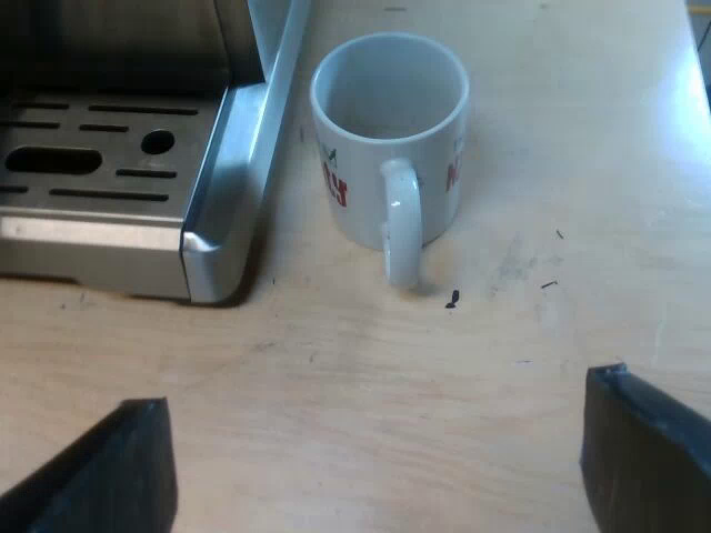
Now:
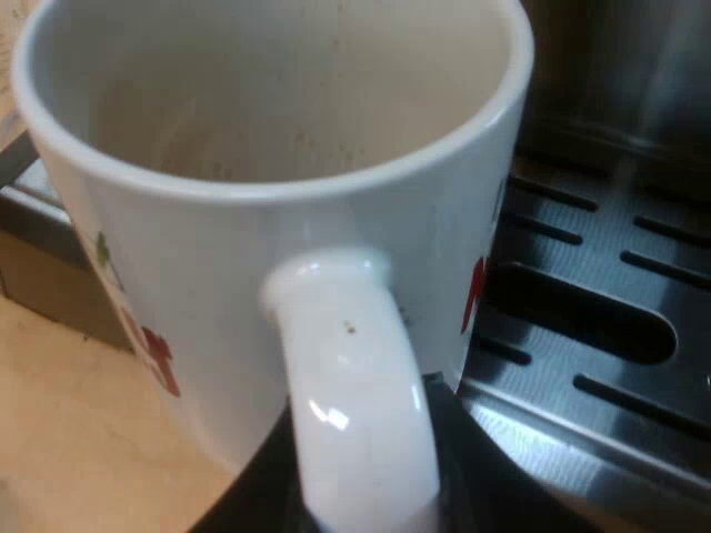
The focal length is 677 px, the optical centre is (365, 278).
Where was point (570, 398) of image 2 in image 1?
[51, 195]
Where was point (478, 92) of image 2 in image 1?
out of view
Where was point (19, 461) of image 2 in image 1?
out of view
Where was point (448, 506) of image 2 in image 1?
on the gripper
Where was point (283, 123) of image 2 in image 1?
out of view
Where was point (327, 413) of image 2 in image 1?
moved
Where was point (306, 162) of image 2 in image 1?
out of view
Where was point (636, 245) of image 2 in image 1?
[91, 115]
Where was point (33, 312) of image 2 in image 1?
out of view
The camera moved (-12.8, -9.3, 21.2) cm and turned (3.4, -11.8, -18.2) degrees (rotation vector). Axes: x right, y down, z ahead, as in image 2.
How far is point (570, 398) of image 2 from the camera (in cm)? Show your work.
Match in image 1: (51, 195)
Lens distortion: small
Corrected for the turn = (51, 195) rotated by (-3.4, 11.8, 18.2) degrees = (239, 173)
Disparity in x = 239 - 570 = -331 px
Pixels from centre = 239 - 365 = -126 px
Depth = (focal length × move right - pixels from centre × move ahead) / disparity = (677 × (-12.8) - (-126) × 21.2) / (-331) = (-8665.6 - (-2671.2)) / (-331) = -5994.4 / (-331) = 18.1 cm
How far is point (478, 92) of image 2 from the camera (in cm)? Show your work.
Match in image 1: out of view, so can't triangulate
Depth ≈ 13.1 cm
